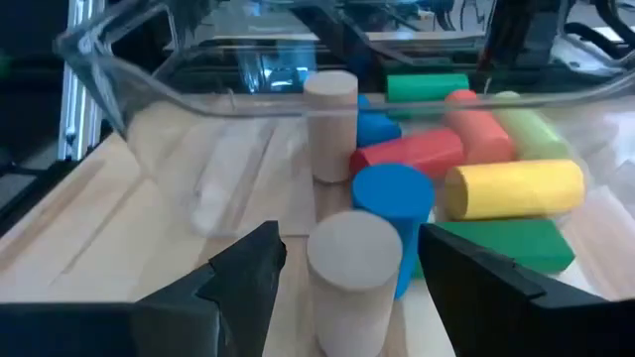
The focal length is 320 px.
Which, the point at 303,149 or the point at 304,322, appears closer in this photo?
the point at 304,322

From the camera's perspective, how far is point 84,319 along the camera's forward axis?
3.5 cm

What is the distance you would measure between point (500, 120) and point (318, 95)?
121 millimetres

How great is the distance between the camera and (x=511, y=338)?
62 millimetres

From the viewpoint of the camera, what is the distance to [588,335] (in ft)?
0.15

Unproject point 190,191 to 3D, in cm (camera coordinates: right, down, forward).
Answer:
(-8.6, 0.7, 21.2)

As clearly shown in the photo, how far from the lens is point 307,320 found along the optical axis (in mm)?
144

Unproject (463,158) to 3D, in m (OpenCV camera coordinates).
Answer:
(0.083, -0.013, 0.188)

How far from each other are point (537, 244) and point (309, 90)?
0.448 feet

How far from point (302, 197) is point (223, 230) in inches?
1.99

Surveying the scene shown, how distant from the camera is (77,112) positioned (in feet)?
0.83

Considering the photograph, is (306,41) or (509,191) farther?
(306,41)

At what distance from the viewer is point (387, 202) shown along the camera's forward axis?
0.11m

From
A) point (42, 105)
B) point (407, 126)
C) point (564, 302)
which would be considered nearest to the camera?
point (564, 302)

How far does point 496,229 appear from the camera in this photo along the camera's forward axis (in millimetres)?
157

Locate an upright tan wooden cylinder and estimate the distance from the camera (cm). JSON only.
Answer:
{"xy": [353, 278], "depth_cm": 9.4}

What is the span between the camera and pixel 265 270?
0.279 feet

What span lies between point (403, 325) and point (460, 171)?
0.08 meters
